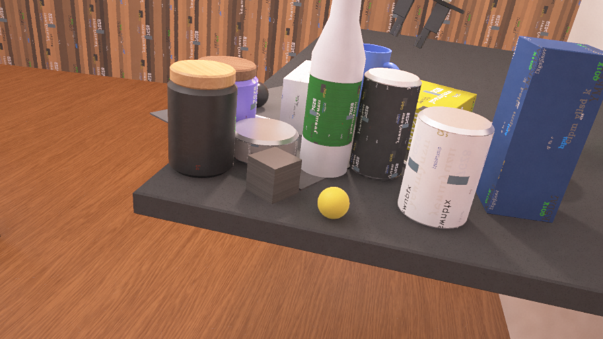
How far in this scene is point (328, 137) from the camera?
525 mm

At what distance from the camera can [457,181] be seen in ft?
1.460

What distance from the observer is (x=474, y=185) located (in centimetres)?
45.9

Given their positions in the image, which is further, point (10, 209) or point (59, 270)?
point (10, 209)

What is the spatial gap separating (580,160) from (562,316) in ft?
2.301

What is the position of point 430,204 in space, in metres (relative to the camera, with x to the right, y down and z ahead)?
(0.128, 0.035, 0.460)

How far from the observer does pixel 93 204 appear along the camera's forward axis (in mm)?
2003

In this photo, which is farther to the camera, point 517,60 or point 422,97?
point 422,97

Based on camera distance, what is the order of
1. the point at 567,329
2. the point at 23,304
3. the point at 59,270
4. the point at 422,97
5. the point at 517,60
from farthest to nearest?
the point at 59,270
the point at 23,304
the point at 567,329
the point at 422,97
the point at 517,60

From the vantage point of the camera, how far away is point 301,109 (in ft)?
2.112

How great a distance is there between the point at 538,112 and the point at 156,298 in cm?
138.0

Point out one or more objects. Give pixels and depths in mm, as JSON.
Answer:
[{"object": "block", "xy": [273, 174], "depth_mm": 467}, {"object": "jar", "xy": [201, 118], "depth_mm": 479}, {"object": "can", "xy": [263, 137], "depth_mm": 545}]

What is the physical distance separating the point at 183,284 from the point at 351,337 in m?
0.602

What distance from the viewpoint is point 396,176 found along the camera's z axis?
1.830ft

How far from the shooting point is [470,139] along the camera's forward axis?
1.397 feet

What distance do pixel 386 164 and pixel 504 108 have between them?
0.142m

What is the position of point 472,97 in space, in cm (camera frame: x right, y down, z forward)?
(26.3, -11.2, 71.4)

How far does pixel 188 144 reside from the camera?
0.492m
